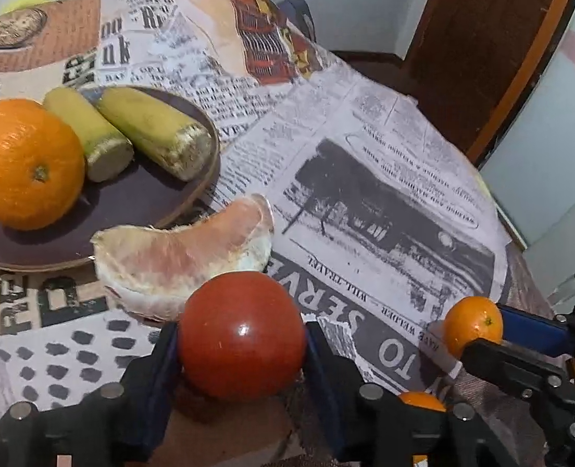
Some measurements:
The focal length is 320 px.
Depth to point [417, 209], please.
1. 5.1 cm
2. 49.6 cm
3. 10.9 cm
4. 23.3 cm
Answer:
4. 23.3 cm
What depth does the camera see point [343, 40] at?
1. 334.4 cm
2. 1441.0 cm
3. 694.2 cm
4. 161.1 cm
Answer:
4. 161.1 cm
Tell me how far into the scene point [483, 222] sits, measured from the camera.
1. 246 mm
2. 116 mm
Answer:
1. 246 mm
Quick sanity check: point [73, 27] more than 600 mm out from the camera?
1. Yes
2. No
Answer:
2. No
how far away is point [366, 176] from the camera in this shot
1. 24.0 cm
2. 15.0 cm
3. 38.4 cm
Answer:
1. 24.0 cm
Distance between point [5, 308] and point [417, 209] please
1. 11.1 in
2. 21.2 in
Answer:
1. 11.1 in
